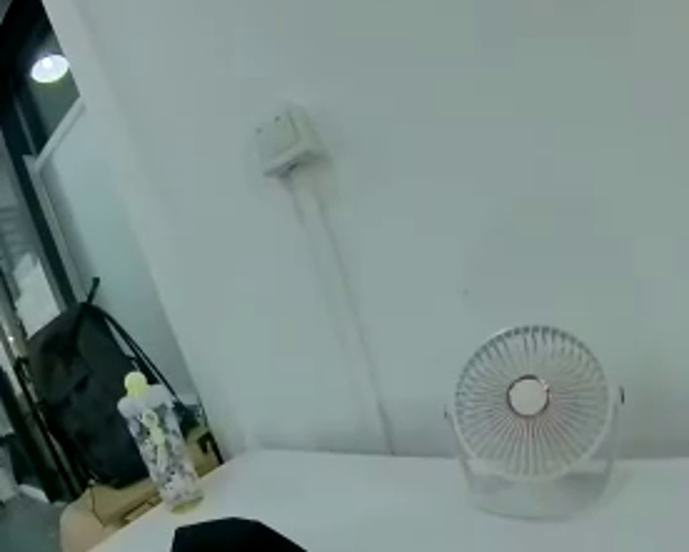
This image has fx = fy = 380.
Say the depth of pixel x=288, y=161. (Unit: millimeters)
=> 592 millimeters
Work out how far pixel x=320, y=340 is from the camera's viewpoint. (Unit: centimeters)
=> 64.0 centimeters
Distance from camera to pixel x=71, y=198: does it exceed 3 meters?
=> no
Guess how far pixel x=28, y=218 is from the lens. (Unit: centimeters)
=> 133.5 centimeters
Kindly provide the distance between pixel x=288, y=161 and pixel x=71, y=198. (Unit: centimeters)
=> 128.8 centimeters
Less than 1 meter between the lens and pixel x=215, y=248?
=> yes
